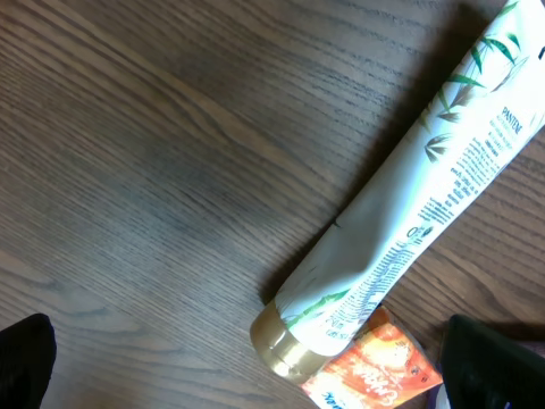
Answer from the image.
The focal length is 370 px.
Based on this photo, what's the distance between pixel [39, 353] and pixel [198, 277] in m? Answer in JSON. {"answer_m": 0.155}
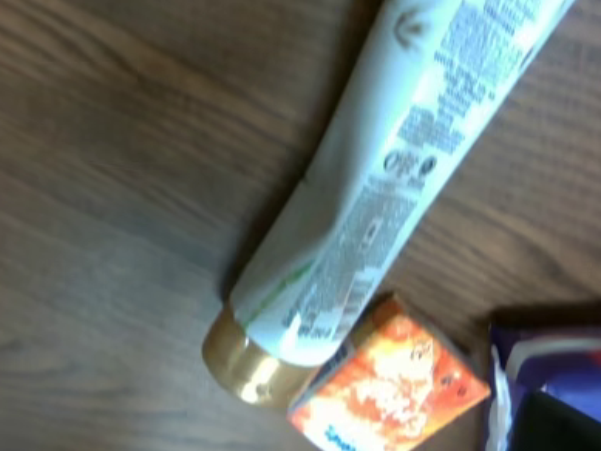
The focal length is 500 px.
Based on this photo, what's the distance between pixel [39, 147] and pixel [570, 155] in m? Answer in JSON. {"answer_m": 0.217}
